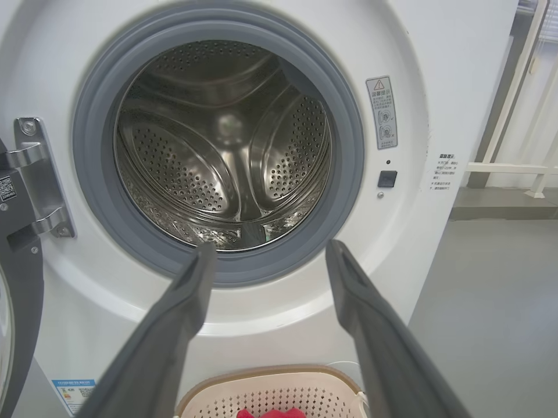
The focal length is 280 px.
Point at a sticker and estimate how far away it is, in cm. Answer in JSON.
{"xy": [381, 113], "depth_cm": 30.9}
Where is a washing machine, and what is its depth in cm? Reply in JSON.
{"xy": [421, 46], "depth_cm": 26.8}
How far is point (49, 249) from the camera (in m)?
0.323
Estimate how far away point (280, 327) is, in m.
0.413
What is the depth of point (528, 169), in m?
1.351
